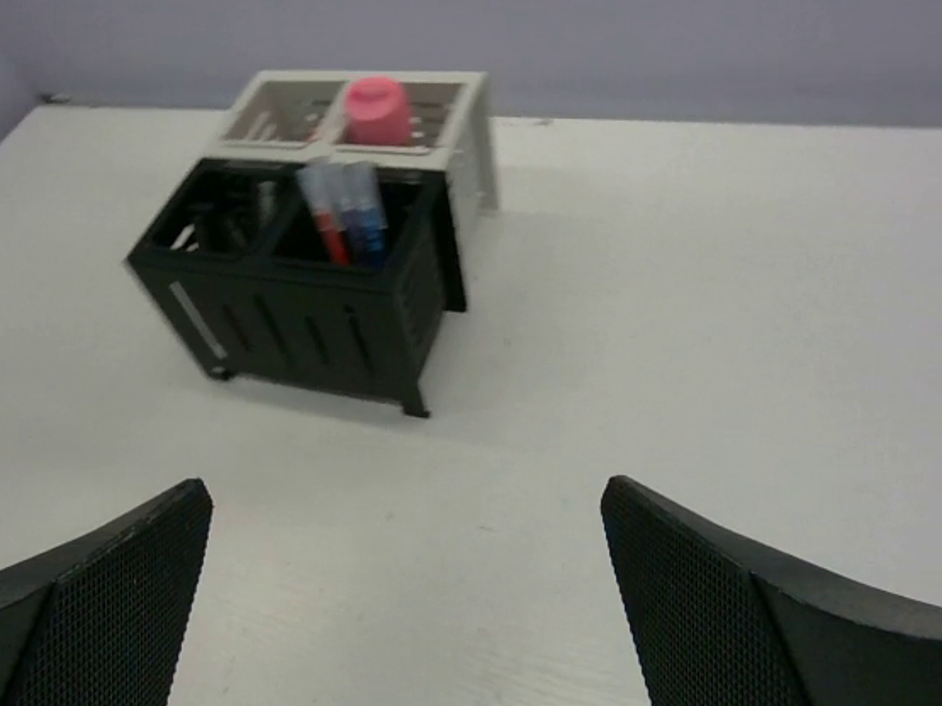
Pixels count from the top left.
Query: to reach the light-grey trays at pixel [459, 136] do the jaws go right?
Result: Yep
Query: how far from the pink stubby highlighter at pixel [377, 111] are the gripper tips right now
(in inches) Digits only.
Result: 14.1
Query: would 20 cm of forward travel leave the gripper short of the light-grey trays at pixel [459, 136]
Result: Yep
